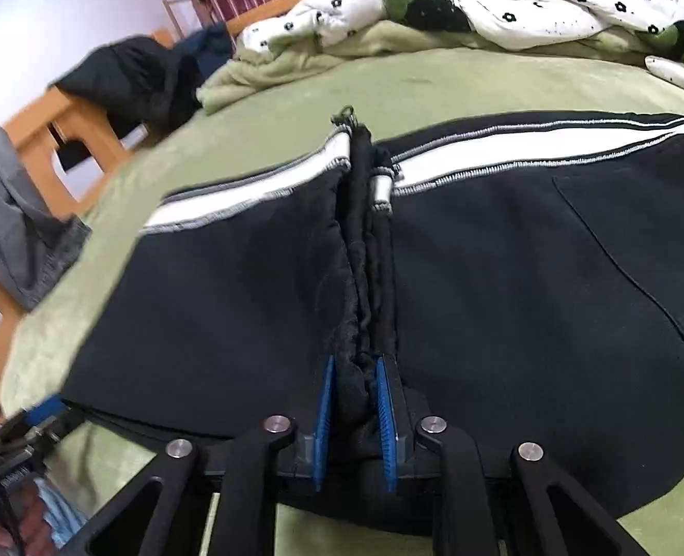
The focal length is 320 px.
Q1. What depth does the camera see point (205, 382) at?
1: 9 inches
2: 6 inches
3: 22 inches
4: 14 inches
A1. 2

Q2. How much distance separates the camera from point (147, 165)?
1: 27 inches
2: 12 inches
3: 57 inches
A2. 1

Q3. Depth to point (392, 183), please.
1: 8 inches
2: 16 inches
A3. 1

